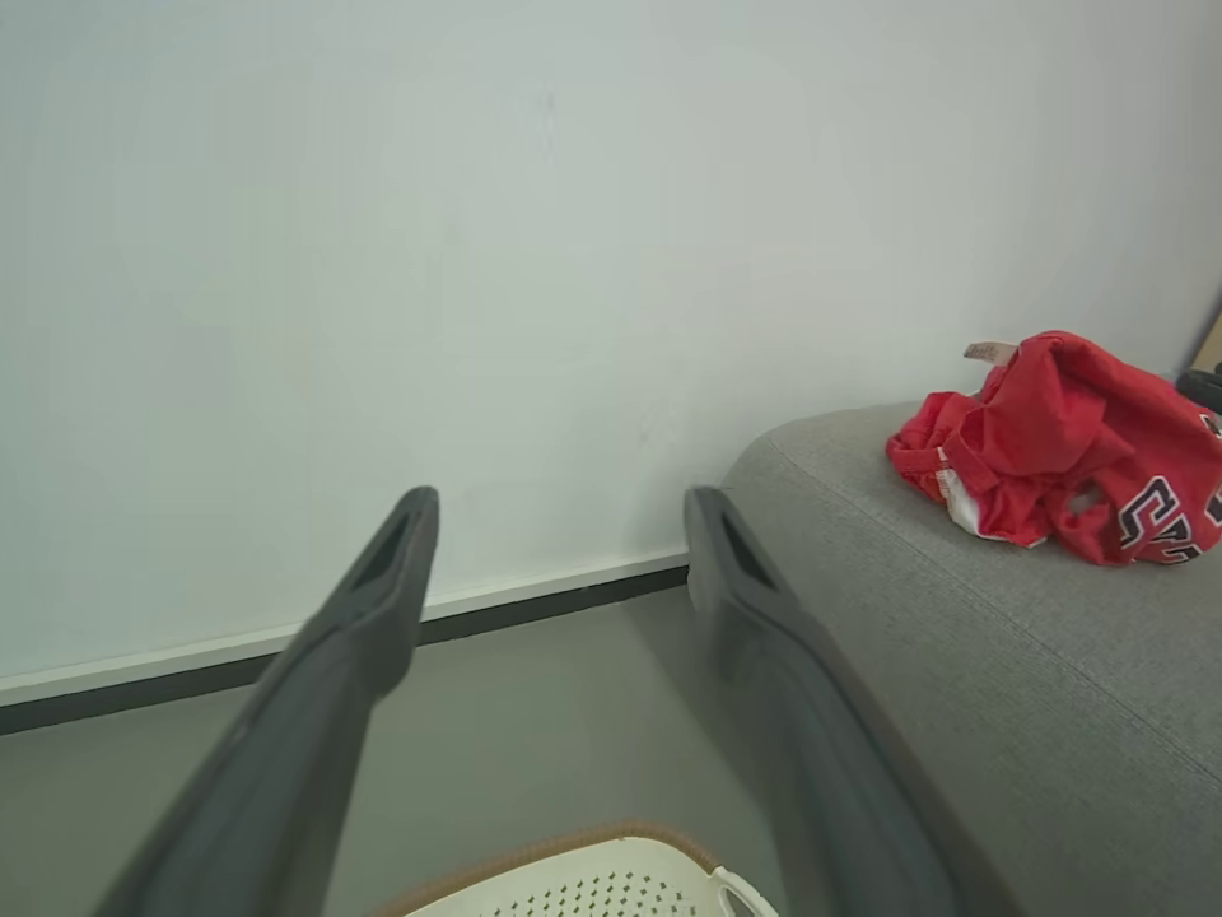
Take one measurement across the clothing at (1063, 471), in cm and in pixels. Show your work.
True span: about 14.0 cm
Edges: (1026, 546), (1120, 361)
Span in pixels = sqrt((1120 - 1026)^2 + (546 - 361)^2) = 208 px
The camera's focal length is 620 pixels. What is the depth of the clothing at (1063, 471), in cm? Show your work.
Distance from the camera = focal length * true span / span in pixels = 620 * 14.0 / 208 = 41.7 cm
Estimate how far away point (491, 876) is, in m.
0.414
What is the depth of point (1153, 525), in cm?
40.1
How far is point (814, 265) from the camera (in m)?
0.709
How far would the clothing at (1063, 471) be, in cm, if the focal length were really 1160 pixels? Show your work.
Distance from the camera = focal length * true span / span in pixels = 1160 * 14.0 / 208 = 78.1 cm
